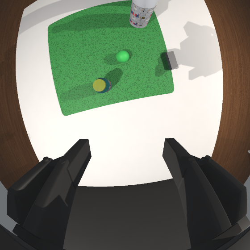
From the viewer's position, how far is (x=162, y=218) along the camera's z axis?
29.4 cm

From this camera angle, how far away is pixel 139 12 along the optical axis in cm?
18.0

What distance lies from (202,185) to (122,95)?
0.336m

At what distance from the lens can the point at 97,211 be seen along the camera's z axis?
35.5 cm

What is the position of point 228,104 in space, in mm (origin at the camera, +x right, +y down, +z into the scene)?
(1389, -272, 989)

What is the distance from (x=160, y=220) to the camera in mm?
290

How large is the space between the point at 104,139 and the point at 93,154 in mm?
83

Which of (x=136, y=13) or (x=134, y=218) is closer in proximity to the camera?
(x=136, y=13)

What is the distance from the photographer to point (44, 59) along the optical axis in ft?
0.936

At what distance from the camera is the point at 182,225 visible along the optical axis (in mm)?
242

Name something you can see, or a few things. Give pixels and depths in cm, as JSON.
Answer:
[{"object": "ball", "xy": [122, 56], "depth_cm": 27.0}, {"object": "bottle", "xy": [102, 85], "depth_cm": 24.1}, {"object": "block", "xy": [171, 60], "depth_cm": 29.3}]

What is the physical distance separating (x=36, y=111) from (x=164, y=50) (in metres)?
0.542

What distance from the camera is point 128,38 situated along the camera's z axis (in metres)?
0.281

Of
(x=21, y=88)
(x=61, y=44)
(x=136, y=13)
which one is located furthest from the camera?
(x=21, y=88)

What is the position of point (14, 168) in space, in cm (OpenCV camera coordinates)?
(-225.3, 88.8, 129.8)

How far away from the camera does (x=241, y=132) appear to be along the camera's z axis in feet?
3.779

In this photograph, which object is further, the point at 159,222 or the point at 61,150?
the point at 61,150

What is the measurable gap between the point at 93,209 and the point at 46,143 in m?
0.356
